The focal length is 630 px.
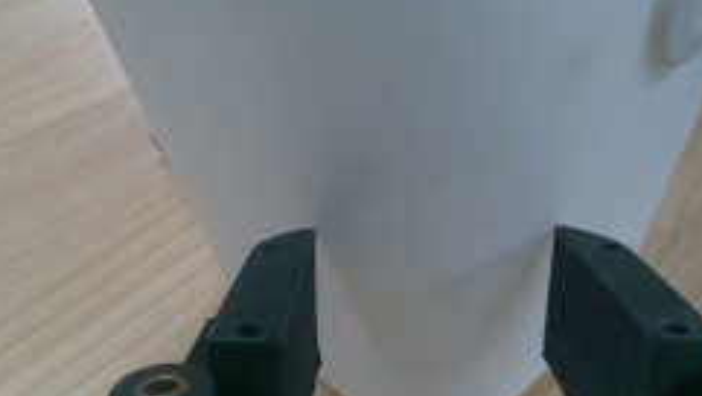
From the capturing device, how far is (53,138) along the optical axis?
0.885 ft

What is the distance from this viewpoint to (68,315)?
0.666 feet

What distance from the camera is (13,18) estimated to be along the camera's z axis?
1.134 ft

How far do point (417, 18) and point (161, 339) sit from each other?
14.1 centimetres

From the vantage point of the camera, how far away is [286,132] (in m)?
0.110

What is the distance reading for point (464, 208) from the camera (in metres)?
0.115

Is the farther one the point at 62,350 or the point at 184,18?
the point at 62,350

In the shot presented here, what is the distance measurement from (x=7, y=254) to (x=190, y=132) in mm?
136

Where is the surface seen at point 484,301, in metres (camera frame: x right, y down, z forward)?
(0.026, 0.020, 0.119)

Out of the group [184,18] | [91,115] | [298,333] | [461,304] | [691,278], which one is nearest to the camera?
[298,333]

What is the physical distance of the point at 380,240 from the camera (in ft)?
0.391

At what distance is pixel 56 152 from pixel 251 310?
216 millimetres

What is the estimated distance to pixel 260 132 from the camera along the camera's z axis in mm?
113

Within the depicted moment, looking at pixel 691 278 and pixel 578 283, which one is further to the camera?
pixel 691 278

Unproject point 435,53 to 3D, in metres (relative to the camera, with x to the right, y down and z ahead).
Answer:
(0.013, -0.021, 0.094)

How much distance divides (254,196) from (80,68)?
23.0 centimetres

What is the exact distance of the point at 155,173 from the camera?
0.248 meters

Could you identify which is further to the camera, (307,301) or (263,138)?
(263,138)

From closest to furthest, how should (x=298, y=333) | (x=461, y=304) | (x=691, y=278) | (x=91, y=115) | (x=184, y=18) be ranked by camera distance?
(x=298, y=333), (x=184, y=18), (x=461, y=304), (x=691, y=278), (x=91, y=115)

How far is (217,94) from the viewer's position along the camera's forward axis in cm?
11.3

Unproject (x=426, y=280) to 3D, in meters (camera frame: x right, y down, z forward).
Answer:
(0.015, 0.017, 0.125)

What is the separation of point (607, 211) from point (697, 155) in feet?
0.414

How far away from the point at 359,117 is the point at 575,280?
42 mm
